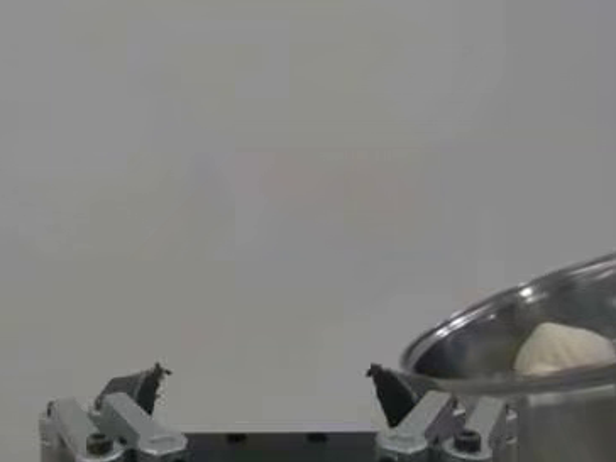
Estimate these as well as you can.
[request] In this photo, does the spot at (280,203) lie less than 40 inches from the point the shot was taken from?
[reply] yes
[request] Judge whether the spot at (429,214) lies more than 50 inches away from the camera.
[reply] no
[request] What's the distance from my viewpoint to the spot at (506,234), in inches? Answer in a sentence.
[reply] The spot at (506,234) sits about 26.3 inches away.
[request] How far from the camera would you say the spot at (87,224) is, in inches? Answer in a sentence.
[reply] Its depth is about 24.5 inches.
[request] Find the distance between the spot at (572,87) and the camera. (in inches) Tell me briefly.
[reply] Roughly 26.7 inches.
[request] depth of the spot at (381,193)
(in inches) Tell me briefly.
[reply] About 25.8 inches from the camera.
